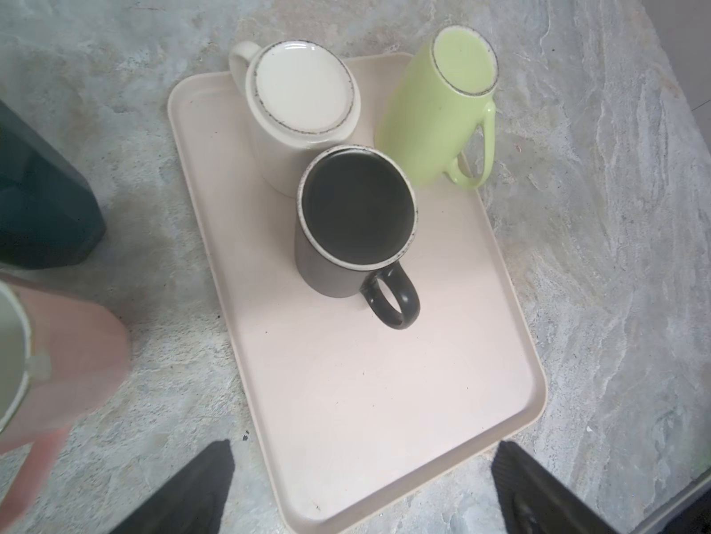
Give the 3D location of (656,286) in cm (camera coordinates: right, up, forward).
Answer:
(38.0, -2.4, 36.6)

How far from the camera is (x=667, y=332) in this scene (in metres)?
0.355

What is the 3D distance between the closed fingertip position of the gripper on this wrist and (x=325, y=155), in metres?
0.161

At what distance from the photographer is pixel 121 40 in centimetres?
28.8

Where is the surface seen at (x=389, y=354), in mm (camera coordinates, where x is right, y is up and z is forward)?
(31, -77, 272)

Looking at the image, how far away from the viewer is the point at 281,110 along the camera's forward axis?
211 millimetres

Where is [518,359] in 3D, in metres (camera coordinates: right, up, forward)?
(0.169, -0.091, 0.300)

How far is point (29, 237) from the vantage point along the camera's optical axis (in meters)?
0.178

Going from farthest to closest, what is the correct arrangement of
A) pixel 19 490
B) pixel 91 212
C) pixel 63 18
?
pixel 63 18
pixel 91 212
pixel 19 490

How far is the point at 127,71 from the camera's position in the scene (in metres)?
0.282

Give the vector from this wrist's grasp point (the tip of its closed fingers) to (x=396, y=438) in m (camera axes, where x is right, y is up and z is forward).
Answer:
(0.035, -0.087, 0.166)

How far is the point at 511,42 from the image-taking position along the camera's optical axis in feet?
1.310

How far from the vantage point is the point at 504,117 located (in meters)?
0.370

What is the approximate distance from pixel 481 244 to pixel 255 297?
0.769ft

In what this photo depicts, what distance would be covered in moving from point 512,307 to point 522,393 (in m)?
0.081

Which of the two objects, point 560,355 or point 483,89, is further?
point 560,355

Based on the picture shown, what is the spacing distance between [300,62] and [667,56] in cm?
60.2

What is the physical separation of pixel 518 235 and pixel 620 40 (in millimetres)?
365

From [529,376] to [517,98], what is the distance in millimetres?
315

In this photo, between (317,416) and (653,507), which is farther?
(653,507)

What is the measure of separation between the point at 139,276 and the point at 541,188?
0.425 meters

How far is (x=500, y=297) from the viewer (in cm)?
31.1

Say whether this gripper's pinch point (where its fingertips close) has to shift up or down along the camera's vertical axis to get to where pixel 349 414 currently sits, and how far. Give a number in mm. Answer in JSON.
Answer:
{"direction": "down", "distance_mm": 64}

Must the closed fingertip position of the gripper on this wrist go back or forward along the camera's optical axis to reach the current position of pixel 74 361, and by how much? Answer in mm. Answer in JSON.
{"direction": "forward", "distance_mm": 63}

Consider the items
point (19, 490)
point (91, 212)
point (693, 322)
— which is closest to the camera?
point (19, 490)

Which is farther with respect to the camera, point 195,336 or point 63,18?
point 63,18

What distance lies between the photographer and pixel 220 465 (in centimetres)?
8.4
